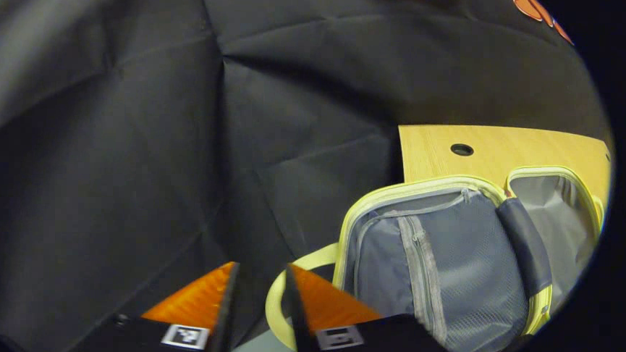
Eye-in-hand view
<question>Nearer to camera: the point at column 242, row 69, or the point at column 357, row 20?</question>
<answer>The point at column 357, row 20.</answer>
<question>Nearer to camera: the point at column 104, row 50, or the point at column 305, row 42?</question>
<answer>The point at column 104, row 50.</answer>
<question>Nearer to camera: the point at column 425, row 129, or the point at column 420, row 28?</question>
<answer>The point at column 420, row 28.</answer>
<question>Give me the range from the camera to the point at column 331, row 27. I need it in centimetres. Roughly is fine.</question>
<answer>About 38 centimeters.</answer>
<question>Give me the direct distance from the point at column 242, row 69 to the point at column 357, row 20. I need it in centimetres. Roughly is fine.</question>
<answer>About 28 centimeters.</answer>
